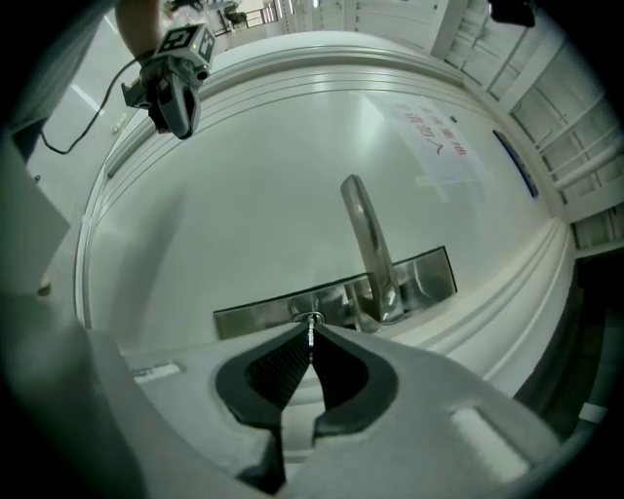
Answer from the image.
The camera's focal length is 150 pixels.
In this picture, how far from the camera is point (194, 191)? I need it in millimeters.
Looks like 217 mm.
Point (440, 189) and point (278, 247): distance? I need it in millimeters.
~266 mm
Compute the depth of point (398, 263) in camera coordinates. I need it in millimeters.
167 mm, roughly.
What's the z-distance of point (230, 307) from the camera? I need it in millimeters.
Around 171 mm.
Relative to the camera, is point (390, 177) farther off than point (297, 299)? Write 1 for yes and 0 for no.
1
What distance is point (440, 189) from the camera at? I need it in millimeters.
185 mm.
